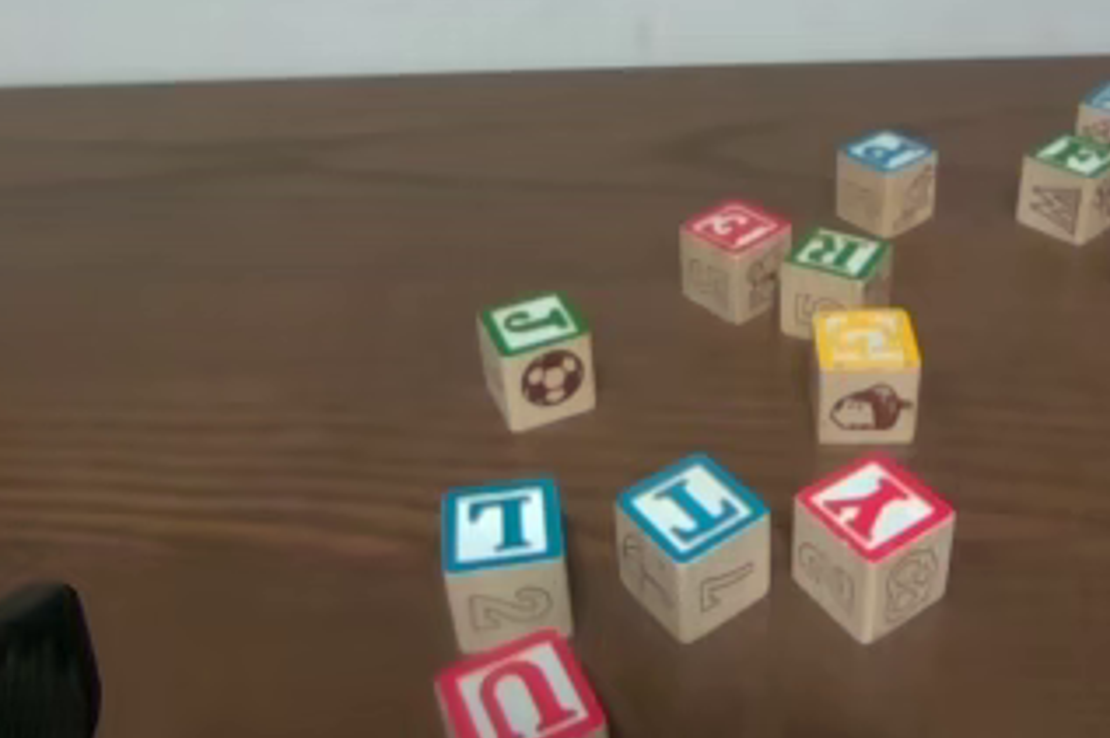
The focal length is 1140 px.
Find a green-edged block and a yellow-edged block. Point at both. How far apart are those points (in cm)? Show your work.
Green-edged block: at (537, 358), depth ≈ 35.7 cm
Yellow-edged block: at (866, 369), depth ≈ 33.9 cm
Difference in the image plane ≈ 9.9 cm
Depth difference = 35.7 − 33.9 = 1.8 cm
Total distance = √(difference in the image plane² + depth difference²) = √(9.9² + 1.8²) = 10.1 cm
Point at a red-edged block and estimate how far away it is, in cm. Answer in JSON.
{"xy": [870, 543], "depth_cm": 28.0}
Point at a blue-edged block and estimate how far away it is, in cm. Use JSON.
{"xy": [509, 547], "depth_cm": 28.5}
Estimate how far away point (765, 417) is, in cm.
36.7
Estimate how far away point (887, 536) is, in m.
0.281
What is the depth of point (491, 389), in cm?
38.0
